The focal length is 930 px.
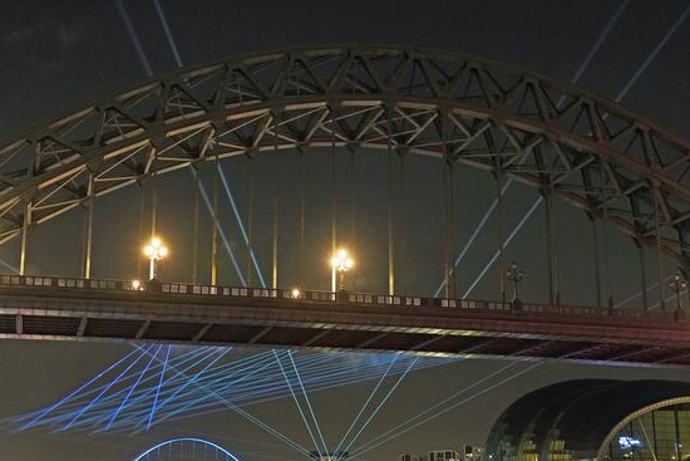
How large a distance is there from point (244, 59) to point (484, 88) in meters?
16.6

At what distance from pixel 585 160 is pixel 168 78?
29695 mm

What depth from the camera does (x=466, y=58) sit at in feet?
207

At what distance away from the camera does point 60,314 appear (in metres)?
47.9

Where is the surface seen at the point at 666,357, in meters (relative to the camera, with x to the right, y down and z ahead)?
(22.09, 8.74, 65.33)

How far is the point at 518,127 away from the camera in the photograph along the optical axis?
64.0 meters

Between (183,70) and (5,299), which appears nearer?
(5,299)

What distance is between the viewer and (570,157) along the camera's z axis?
67.5 m

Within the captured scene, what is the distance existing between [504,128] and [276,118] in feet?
52.4

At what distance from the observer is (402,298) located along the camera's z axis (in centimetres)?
5271

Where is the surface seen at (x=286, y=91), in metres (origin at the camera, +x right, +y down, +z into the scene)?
(-3.84, -9.11, 61.14)

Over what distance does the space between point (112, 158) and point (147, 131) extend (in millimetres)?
3490

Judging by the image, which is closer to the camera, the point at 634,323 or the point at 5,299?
the point at 5,299

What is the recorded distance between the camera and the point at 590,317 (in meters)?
57.5

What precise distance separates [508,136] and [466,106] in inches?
174

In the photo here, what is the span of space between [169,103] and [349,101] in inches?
456

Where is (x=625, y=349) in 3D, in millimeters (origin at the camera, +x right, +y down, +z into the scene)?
(18471, 7889, 62529)

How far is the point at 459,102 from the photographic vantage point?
204ft

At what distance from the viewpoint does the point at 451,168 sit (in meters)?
65.2

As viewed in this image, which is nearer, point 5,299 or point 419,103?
point 5,299

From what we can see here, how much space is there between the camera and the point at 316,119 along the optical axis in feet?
204
